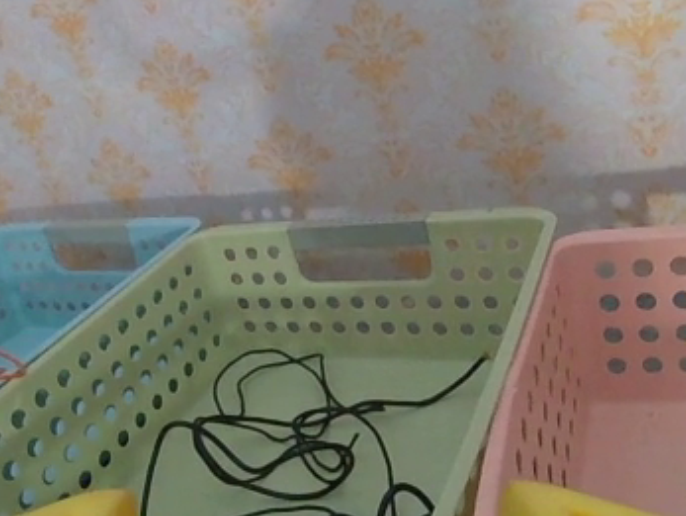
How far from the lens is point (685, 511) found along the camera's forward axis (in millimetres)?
293

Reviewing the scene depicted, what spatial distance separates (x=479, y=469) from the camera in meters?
0.225

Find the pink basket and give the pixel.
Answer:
(659, 335)

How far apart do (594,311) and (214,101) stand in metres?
0.277

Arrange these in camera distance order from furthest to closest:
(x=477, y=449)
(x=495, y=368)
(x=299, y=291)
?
(x=299, y=291), (x=495, y=368), (x=477, y=449)

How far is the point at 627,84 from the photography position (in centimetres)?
39.6

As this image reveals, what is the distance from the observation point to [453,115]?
43.9cm

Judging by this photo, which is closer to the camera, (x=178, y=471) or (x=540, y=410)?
(x=540, y=410)

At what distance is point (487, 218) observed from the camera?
14.53 inches

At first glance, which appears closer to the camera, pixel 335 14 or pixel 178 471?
pixel 178 471

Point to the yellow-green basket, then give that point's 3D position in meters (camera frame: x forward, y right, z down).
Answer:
[422,246], at (0.390, 0.039, -0.006)

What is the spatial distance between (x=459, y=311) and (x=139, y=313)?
166mm

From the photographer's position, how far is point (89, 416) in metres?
0.366

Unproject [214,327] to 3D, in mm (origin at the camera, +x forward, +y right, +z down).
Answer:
(453, -76, 40)

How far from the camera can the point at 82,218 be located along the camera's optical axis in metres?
0.591

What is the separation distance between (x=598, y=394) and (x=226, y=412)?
0.189 m

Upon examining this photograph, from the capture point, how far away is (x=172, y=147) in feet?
1.725

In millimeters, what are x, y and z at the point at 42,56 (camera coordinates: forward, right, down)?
(534, -214, -143)

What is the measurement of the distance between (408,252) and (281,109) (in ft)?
0.466
